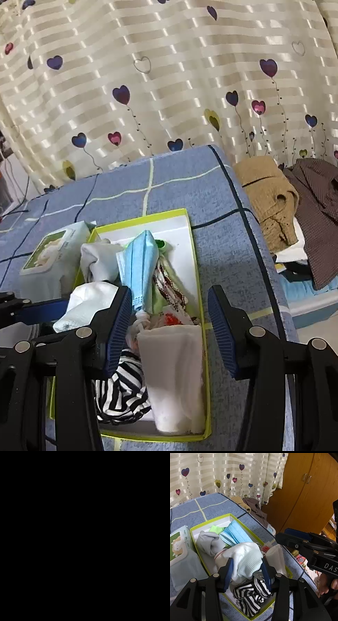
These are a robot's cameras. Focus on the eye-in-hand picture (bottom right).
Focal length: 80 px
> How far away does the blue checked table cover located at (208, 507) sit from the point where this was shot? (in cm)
It's 31.8 cm away.
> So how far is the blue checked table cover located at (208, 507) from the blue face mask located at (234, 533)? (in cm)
Somewhere around 26.4 cm.
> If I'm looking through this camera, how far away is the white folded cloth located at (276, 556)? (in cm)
It's about 16.1 cm away.
